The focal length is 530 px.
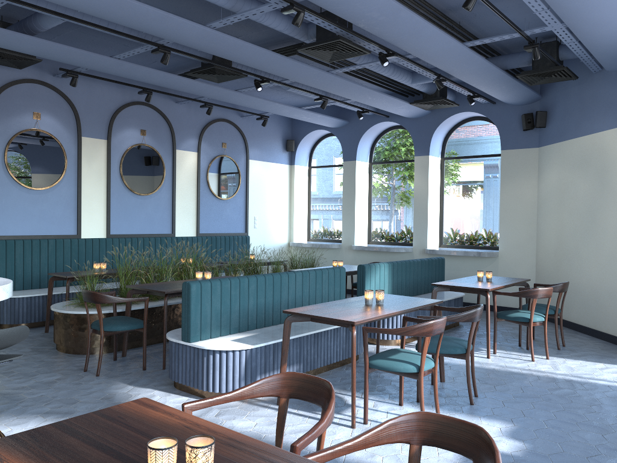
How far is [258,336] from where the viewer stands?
185 inches

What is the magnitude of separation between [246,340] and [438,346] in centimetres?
160

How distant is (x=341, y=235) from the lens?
11.5 meters

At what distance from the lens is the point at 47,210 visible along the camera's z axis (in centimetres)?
767

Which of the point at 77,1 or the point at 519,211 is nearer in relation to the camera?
the point at 77,1

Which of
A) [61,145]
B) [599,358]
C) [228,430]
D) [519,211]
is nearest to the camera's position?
[228,430]

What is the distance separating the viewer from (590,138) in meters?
7.16

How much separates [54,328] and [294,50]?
15.2 feet

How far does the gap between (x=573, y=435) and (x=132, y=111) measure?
7626mm

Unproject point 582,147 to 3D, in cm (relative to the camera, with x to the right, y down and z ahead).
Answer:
(376, -115, 733)

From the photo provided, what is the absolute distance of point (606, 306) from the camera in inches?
267

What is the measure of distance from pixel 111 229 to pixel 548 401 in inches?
262

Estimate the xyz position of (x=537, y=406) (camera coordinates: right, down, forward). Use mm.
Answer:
(1853, 1410, 4318)

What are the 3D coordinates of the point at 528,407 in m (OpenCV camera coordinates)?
(1.76, 1.41, 4.29)

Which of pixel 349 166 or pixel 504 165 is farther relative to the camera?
pixel 349 166

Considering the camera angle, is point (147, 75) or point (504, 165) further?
point (504, 165)

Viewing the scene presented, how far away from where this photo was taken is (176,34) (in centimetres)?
555

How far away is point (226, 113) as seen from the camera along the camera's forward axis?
10.3 m

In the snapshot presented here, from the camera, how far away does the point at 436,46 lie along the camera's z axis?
586cm

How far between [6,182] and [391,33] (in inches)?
214

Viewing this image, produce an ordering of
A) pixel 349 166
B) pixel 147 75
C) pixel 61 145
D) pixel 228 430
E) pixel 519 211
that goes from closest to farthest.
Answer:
1. pixel 228 430
2. pixel 147 75
3. pixel 61 145
4. pixel 519 211
5. pixel 349 166

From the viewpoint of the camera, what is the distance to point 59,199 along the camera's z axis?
7.80 meters

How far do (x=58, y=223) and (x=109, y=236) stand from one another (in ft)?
2.70
